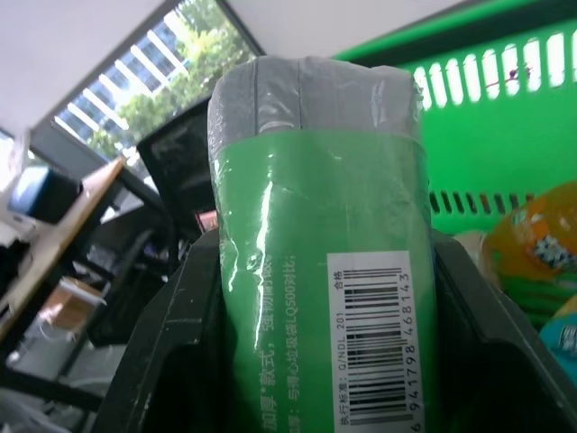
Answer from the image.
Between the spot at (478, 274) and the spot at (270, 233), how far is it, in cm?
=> 4.2 centimetres.
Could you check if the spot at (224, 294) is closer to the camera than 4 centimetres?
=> Nope.
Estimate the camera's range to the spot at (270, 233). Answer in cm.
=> 6.3 centimetres.
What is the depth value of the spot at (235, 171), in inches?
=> 2.8 inches.
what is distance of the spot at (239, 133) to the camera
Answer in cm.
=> 7.2 centimetres.
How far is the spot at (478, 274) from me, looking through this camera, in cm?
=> 6.9 centimetres.
